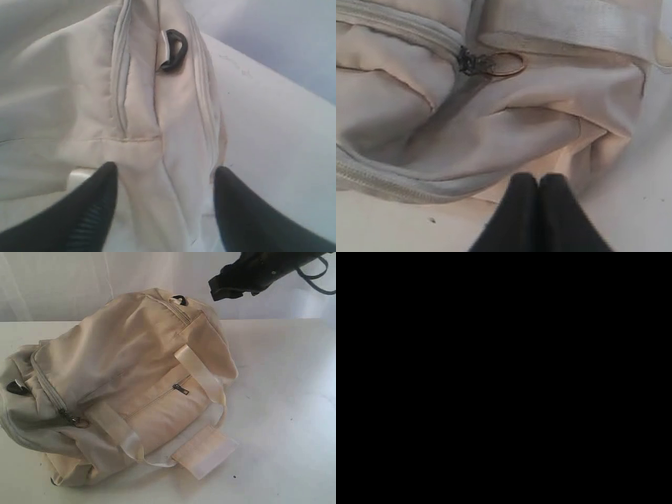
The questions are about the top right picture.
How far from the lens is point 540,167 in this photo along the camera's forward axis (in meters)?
0.308

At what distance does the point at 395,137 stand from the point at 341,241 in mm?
134

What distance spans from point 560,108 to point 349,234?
0.177m

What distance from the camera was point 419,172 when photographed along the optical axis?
242 mm

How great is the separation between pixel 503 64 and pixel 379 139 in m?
0.075

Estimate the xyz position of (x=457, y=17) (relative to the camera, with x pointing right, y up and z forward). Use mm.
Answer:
(-23, 53, 234)

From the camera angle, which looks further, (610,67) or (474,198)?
(474,198)

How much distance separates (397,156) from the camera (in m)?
0.246

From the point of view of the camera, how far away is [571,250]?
84mm

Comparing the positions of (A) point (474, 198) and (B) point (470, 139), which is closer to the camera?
(B) point (470, 139)

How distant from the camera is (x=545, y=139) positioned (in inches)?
10.30

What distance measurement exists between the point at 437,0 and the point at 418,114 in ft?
0.184

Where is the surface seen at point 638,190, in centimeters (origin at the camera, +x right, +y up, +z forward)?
(9.4, -4.5, 34.2)

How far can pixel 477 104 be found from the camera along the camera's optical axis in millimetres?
258

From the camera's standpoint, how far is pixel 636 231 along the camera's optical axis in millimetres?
329

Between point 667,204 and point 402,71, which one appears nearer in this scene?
point 402,71

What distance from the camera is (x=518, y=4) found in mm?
243

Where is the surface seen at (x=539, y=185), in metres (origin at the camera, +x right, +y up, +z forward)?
(0.008, -0.013, 0.109)

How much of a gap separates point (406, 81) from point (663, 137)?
20.9 centimetres

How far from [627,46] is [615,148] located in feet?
0.281

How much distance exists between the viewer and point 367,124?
0.226 m
